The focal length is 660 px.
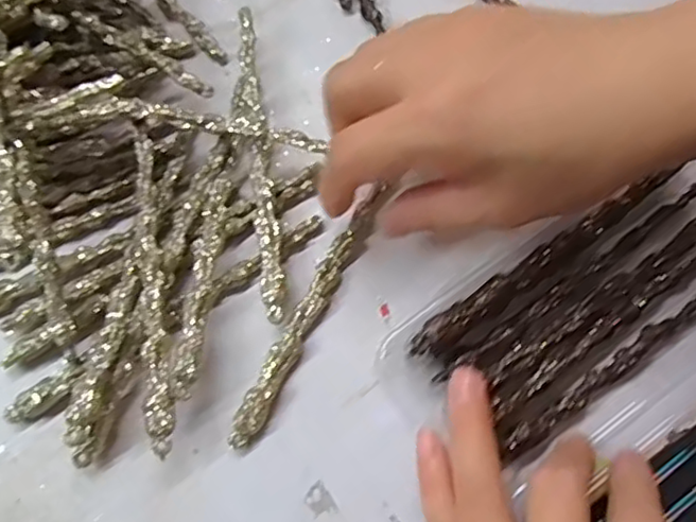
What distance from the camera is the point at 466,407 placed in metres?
0.244

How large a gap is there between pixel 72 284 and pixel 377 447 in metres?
0.149

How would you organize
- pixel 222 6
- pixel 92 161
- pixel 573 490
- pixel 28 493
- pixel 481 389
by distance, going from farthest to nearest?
1. pixel 222 6
2. pixel 92 161
3. pixel 28 493
4. pixel 481 389
5. pixel 573 490

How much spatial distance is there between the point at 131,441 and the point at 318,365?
8.6cm

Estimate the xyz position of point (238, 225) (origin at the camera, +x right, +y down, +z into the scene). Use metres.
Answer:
(-0.050, -0.016, 0.303)

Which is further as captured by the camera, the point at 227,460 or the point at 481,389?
the point at 227,460

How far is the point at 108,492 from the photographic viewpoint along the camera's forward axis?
0.274 m

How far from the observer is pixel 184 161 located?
312 millimetres

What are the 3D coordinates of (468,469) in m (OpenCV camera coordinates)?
(0.043, 0.075, 0.238)

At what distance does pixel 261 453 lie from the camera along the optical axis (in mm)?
278

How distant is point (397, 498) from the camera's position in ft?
0.884

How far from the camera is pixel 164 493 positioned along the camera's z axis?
274 millimetres

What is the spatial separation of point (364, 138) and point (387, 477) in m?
0.138

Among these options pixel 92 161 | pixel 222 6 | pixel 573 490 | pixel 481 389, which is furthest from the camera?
pixel 222 6

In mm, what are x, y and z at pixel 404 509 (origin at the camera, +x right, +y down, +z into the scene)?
(23, 101, 268)

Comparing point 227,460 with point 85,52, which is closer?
point 227,460

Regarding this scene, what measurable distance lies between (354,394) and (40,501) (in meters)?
0.136

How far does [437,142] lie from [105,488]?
19.4cm

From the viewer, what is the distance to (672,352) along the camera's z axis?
28.6 centimetres

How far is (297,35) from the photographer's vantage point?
13.38 inches

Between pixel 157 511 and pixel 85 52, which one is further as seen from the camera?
pixel 85 52

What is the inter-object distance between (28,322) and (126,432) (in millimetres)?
65

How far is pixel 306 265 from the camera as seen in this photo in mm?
304
